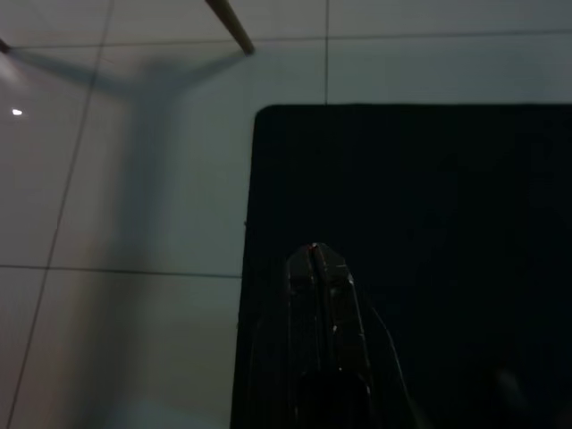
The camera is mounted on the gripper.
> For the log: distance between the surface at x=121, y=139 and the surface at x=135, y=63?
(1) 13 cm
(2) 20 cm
(2)
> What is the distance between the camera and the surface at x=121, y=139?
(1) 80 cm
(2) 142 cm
(1)
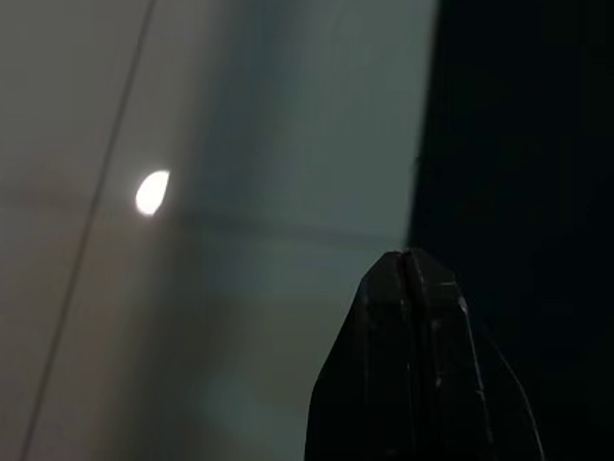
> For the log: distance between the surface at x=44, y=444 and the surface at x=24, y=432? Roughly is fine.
3 cm
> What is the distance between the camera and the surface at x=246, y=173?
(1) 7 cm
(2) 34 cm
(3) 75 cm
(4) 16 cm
(3)
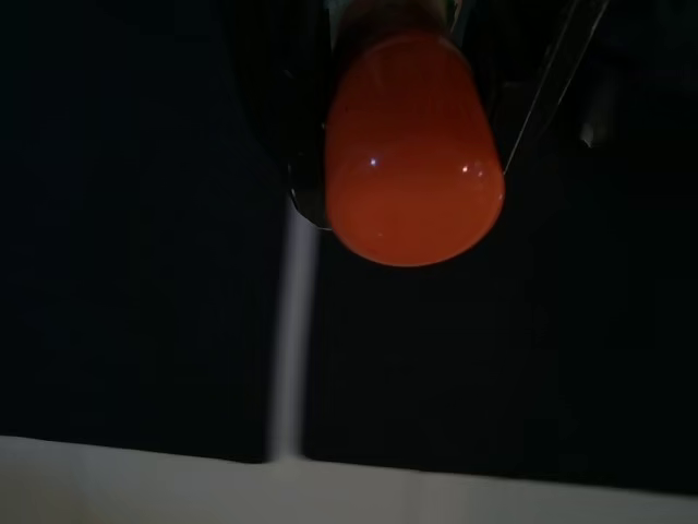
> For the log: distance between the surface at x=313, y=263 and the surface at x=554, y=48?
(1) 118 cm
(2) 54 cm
(2)
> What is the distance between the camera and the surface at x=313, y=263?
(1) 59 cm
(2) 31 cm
(1)
